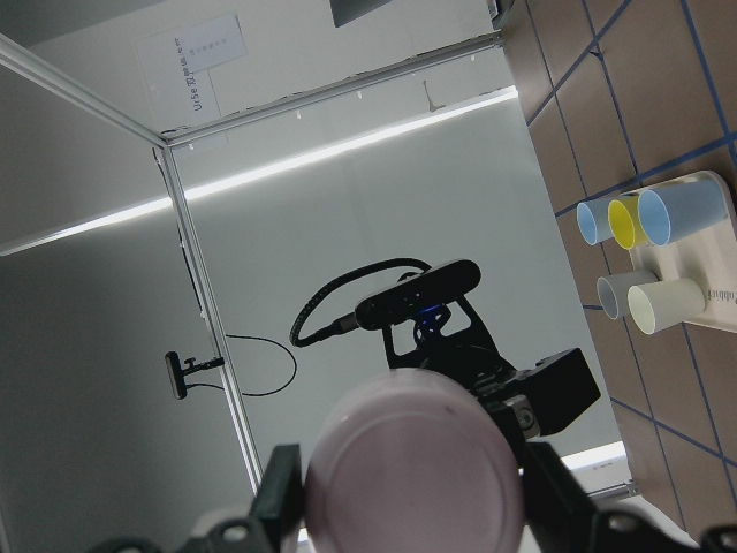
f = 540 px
What's the depth to the surface at (606, 227) (mm)? 889 mm
Is it the surface at (382, 535) or the surface at (198, 39) that's farther from the camera? the surface at (198, 39)
Which is at less depth: the surface at (704, 377) or the surface at (278, 69)? the surface at (704, 377)
From where the camera is, is the surface at (455, 267) the more distant one compared to the surface at (621, 158)? no
Tell me how far it is between the surface at (278, 69) and the surface at (704, 377). Answer in mm. 2304 mm
